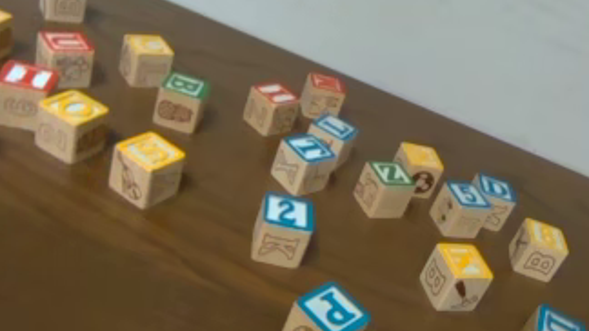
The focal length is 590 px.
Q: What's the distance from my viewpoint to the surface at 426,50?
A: 58.8 cm.
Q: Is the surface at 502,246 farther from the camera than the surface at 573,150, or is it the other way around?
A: The surface at 573,150.
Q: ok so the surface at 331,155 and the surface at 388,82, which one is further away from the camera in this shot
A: The surface at 388,82.
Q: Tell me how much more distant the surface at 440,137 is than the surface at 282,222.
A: 22.5 cm.
